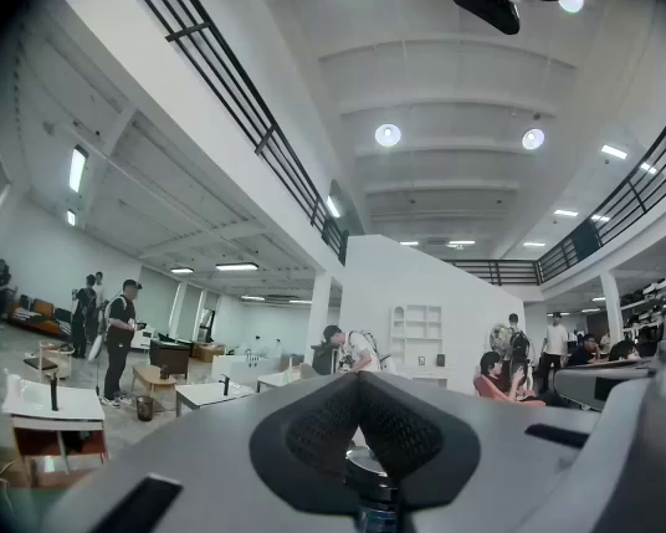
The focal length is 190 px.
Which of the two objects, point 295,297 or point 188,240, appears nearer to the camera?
point 188,240

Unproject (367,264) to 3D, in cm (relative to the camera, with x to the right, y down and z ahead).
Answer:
(79.7, -6.4, 435.4)

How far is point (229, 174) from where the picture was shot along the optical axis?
1.554 meters

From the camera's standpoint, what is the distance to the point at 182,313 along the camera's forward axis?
5578 millimetres

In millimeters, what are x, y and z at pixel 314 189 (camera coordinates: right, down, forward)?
(-356, -1460, 3463)

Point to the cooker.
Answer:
[372, 512]

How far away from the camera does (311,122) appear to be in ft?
11.076

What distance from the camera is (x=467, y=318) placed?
120.65 inches

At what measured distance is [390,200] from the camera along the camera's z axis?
6515 mm

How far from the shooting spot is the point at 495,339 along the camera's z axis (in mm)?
2704

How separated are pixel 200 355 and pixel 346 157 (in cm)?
774.6

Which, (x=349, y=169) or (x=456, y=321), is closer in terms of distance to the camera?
(x=456, y=321)

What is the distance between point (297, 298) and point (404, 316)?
417.8cm

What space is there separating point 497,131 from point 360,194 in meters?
4.509

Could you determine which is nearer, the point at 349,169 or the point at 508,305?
the point at 508,305

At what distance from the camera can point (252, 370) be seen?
15.059 feet

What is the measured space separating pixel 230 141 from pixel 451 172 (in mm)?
5992

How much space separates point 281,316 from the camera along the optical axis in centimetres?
702.4
